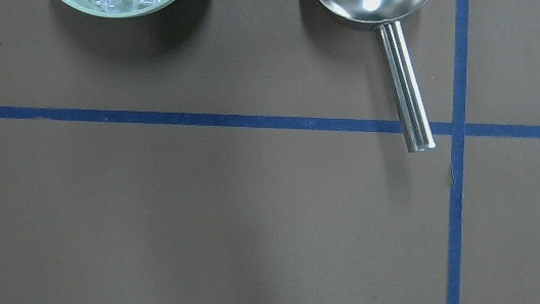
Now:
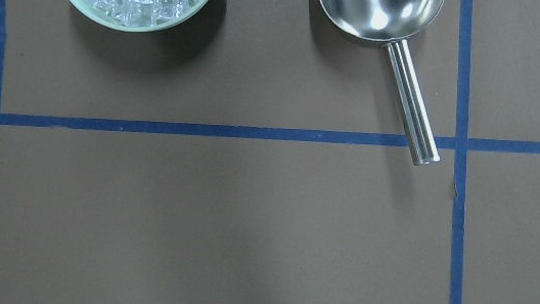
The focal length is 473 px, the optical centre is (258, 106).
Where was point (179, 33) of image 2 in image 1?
[163, 18]
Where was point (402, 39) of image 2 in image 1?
[395, 20]
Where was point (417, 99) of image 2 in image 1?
[412, 83]
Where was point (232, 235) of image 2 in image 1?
[223, 227]
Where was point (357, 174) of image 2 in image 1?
[351, 162]
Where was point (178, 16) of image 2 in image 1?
[160, 1]
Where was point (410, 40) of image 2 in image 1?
[404, 21]
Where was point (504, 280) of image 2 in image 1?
[503, 269]
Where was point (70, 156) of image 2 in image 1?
[53, 148]
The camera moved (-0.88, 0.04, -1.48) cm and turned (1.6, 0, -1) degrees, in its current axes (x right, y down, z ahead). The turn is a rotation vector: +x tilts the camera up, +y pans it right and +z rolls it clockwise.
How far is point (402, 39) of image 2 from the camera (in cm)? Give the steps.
In image 1: (395, 20)
Lens distortion: small
Without the rotation = (395, 20) rotated by (-1.6, 0, 1) degrees = (396, 36)
Shift in x = 396 - 402 = -6 px, too small to triangulate
Depth by eye: about 35.6 cm
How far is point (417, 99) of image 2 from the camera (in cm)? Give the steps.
In image 1: (412, 83)
Lens distortion: small
Without the rotation = (412, 83) rotated by (-1.6, 0, 1) degrees = (412, 99)
Shift in x = 412 - 417 = -5 px, too small to triangulate
Depth by eye: about 34.9 cm
